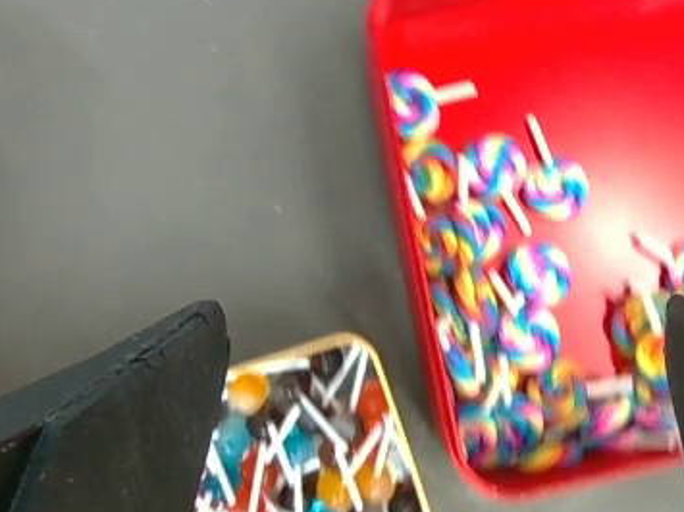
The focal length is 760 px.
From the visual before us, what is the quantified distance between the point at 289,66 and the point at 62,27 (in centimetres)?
9.4

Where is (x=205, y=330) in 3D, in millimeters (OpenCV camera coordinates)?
(-24, 13, 142)

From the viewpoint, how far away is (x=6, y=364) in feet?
1.02

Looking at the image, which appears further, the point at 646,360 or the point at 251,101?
the point at 251,101

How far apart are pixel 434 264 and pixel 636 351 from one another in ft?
0.28

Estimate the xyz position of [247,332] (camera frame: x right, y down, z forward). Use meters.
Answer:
(-0.036, 0.030, 0.306)

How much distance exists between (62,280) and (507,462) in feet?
0.61

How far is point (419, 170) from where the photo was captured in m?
0.29

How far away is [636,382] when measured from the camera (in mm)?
283

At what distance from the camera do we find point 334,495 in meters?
0.29

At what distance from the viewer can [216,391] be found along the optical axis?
14.9cm

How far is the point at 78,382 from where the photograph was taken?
0.351 feet

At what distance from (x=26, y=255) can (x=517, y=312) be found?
194 mm

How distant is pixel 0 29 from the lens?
0.32 meters

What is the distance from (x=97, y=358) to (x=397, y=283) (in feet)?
0.64

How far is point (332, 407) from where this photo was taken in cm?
28.8

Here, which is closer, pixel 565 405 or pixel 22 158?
pixel 565 405

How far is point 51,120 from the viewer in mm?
316

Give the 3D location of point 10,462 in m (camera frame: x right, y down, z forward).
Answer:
(-0.034, 0.021, 0.083)

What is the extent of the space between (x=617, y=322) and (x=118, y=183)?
206 mm
